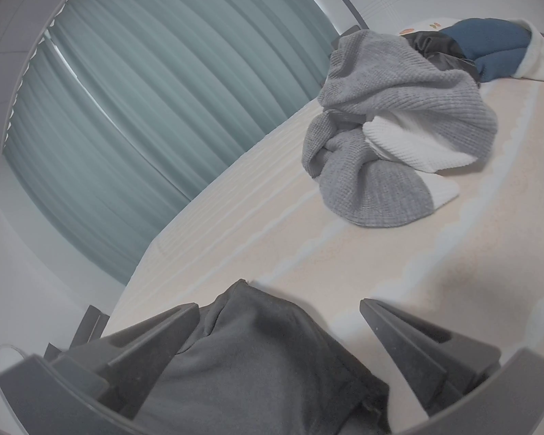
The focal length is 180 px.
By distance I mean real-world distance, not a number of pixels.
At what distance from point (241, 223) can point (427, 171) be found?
271mm

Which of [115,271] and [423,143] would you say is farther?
[115,271]

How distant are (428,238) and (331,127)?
0.166 m

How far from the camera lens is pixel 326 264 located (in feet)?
0.445

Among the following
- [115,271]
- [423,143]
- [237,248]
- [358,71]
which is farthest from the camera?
[115,271]

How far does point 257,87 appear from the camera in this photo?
1.035m

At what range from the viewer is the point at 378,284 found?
9.8 centimetres

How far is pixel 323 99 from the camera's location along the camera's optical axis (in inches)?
7.67

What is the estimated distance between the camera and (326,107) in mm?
193

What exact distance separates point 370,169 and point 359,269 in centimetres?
9.5

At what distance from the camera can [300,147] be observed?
389 millimetres

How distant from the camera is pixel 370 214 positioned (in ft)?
0.417

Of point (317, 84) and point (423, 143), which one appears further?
point (317, 84)

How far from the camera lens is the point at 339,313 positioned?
0.102 meters

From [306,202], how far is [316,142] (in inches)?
3.03

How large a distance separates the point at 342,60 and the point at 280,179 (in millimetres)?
219

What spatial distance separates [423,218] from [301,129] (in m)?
0.492

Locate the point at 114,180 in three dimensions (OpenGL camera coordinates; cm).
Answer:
(-140.9, 32.4, -124.5)

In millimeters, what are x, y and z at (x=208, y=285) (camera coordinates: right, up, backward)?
(-91, -96, -235)

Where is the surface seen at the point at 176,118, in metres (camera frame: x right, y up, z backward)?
(-0.688, 0.711, -1.076)

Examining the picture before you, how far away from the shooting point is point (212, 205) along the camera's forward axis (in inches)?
23.41

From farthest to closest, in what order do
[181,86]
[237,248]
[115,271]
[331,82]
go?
1. [115,271]
2. [181,86]
3. [237,248]
4. [331,82]

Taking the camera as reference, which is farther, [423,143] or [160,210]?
[160,210]
